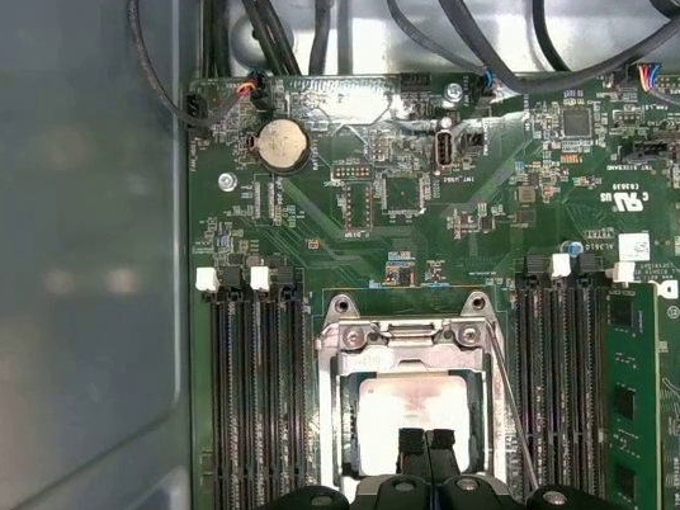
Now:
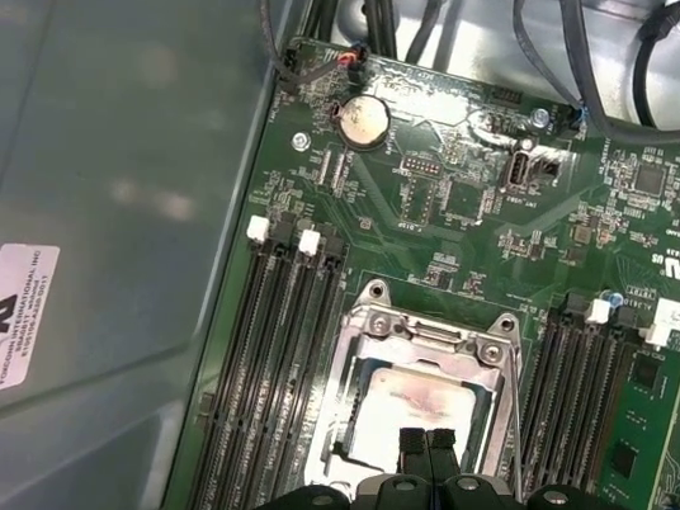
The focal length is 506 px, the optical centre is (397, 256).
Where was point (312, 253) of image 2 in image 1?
[266, 287]
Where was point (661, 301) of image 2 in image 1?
[621, 237]
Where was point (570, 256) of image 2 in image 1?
[520, 219]
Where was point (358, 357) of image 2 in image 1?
[341, 375]
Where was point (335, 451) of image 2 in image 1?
[345, 472]
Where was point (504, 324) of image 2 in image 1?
[475, 303]
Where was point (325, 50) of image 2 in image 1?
[226, 85]
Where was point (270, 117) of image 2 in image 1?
[191, 166]
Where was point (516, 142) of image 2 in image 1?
[437, 123]
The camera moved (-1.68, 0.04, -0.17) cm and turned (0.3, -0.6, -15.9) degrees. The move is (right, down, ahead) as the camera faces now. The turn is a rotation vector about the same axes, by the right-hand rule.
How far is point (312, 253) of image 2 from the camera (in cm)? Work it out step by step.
In image 1: (266, 287)
Lens distortion: small
Corrected for the turn = (266, 287) rotated by (-0.3, 0.6, 15.9) degrees = (268, 253)
Parallax in x = 268 - 312 = -44 px
Pixels from centre = 268 - 397 = -129 px
Depth = (focal length * move right - pixels from centre * move ahead) / parallax = (506 * (-1.68) - (-129) * (-0.17)) / (-44) = (-850.08 - 21.93) / (-44) = -872.01 / (-44) = 19.8 cm
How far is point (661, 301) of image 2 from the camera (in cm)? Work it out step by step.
In image 1: (621, 237)
Lens distortion: small
Corrected for the turn = (621, 237) rotated by (-0.3, 0.6, 15.9) degrees = (624, 303)
Parallax in x = 624 - 661 = -37 px
Pixels from centre = 624 - 397 = 227 px
Depth = (focal length * move right - pixels from centre * move ahead) / parallax = (506 * (-1.68) - 227 * (-0.17)) / (-37) = (-850.08 - (-38.59)) / (-37) = -811.49 / (-37) = 21.9 cm
